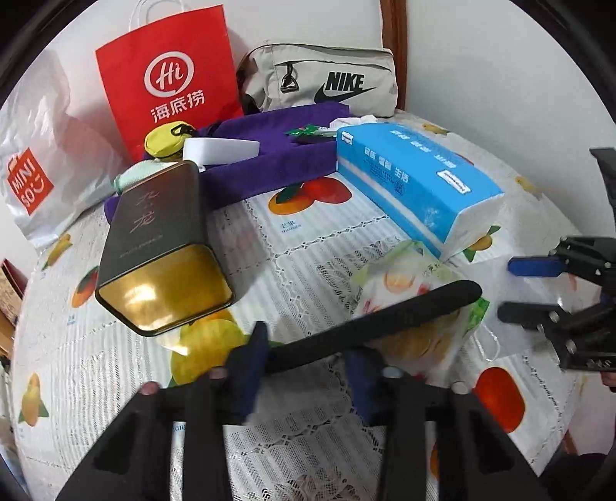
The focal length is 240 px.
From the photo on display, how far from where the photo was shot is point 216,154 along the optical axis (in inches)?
8.47

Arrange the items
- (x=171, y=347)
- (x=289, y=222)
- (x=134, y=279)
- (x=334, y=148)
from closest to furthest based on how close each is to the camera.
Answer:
(x=134, y=279)
(x=171, y=347)
(x=289, y=222)
(x=334, y=148)

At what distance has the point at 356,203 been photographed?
0.22 metres

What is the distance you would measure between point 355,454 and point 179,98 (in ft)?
1.59

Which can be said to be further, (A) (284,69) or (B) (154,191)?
(A) (284,69)

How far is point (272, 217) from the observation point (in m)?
0.21

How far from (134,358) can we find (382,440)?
0.549ft

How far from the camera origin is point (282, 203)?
0.729 ft

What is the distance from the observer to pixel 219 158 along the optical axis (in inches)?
8.66

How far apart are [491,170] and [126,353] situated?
0.51m

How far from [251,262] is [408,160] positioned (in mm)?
146

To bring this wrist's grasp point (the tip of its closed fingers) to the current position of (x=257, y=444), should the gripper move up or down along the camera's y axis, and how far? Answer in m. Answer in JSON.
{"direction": "down", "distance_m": 0.058}

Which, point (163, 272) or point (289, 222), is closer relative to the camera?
point (163, 272)

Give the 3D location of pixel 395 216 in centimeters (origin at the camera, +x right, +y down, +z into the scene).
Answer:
(7.9, -4.4, 19.0)

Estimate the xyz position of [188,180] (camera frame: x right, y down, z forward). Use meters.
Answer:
(-0.084, -0.064, 0.150)

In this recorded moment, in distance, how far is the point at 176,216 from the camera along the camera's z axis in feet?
0.39

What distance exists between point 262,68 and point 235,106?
9.3 cm

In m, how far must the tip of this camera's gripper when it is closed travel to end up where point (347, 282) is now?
0.05

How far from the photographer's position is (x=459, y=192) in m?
0.13

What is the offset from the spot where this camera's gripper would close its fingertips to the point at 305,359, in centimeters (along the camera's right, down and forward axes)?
(0.1, 0.7, -3.0)

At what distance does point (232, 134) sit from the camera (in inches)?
13.40

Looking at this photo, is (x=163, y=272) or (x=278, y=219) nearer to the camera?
(x=163, y=272)

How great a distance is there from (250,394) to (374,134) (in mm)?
224

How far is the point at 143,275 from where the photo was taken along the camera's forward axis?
10.4cm

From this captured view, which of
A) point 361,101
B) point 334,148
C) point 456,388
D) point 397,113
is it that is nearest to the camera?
point 456,388

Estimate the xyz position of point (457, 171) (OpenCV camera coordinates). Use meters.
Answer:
(0.120, -0.076, 0.146)

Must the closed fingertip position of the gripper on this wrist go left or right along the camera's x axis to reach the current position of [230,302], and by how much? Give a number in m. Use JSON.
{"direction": "left", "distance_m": 0.050}
